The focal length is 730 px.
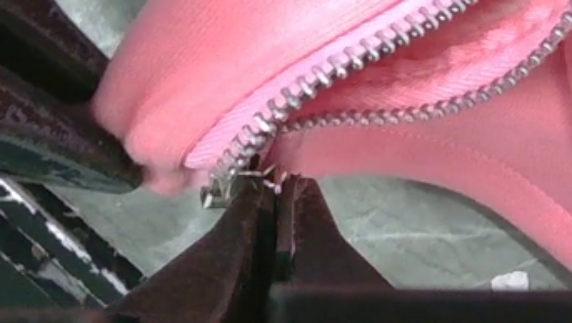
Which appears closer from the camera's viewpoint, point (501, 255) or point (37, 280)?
point (501, 255)

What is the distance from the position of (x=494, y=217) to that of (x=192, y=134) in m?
0.106

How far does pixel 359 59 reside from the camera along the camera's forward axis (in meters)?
0.107

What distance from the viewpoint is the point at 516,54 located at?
4.48 inches

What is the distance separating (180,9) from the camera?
4.37 inches

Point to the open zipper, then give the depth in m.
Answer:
[464,4], 0.106 m

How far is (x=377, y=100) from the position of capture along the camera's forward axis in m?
0.124

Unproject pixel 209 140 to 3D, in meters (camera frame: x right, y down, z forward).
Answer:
(-0.012, -0.003, 0.117)

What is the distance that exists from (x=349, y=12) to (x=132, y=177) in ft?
0.186

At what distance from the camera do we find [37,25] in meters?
0.110

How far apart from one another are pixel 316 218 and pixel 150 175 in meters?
0.041

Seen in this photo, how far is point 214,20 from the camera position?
0.109 m

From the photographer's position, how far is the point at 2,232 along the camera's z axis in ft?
0.726

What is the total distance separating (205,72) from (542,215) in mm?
108

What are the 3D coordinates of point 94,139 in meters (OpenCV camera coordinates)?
(-0.033, -0.004, 0.126)

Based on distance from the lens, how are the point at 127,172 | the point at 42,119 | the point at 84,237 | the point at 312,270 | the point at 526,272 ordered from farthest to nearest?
1. the point at 84,237
2. the point at 526,272
3. the point at 127,172
4. the point at 42,119
5. the point at 312,270

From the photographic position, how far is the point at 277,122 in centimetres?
11.4

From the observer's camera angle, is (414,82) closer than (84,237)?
Yes
